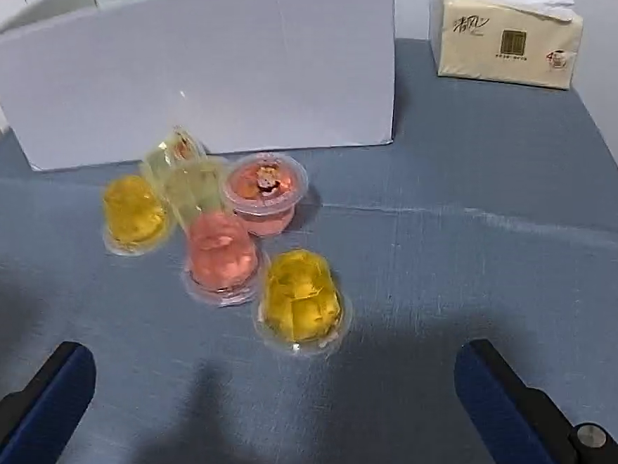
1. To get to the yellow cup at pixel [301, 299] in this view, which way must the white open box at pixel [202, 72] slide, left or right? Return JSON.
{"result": "right"}
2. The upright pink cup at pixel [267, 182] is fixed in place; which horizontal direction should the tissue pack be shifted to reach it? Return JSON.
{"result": "left"}
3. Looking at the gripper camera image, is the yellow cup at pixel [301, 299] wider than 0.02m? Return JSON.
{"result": true}
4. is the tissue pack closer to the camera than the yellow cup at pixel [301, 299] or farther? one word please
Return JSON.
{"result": "farther"}
